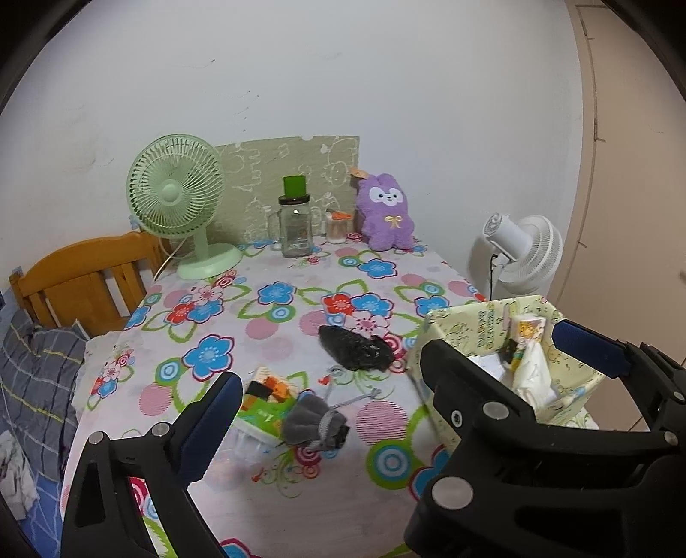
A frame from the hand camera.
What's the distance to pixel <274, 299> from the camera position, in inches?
I'd estimate 18.1 inches.
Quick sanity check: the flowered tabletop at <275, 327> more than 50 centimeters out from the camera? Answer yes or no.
no
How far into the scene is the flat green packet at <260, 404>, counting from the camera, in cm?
23.2 centimeters, roughly.
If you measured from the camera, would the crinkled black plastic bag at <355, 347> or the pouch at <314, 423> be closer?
The pouch is closest.
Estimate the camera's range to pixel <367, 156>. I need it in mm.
The depth is 648 millimeters.
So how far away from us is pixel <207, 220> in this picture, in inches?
18.4 inches.
